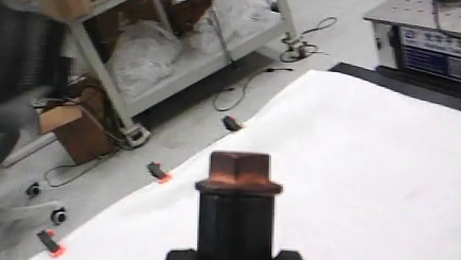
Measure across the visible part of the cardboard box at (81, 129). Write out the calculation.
Actual span ≈ 26.2 cm
Edge pixels: (67, 105), (97, 157)
Span in pixels = sqrt((97 - 67)^2 + (157 - 105)^2) = 60 px
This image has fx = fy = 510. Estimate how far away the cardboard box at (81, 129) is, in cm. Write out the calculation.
Distance from the camera = focal length * actual span / span in pixels = 510 * 26.2 / 60 = 222.7 cm
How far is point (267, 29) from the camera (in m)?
2.409
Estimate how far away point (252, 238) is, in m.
0.118
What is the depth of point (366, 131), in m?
0.614
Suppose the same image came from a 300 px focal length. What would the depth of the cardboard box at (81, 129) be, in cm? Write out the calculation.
Distance from the camera = focal length * actual span / span in pixels = 300 * 26.2 / 60 = 131.0 cm
